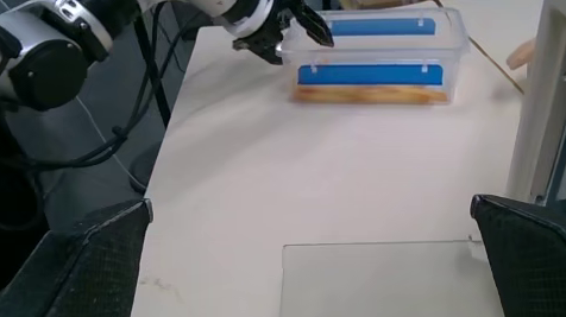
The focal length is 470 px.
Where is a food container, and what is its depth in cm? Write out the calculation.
Location: (394, 57)
Opposite edges: (280, 55), (461, 55)
Size in pixels = 461 − 280 = 181 px
Actual size ≈ 18.2 cm
Distance = focal length × actual size ÷ size in pixels = 470 × 18.2 ÷ 181 = 47.3 cm
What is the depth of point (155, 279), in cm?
34.1
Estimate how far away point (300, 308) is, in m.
0.303
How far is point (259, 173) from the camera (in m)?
0.431
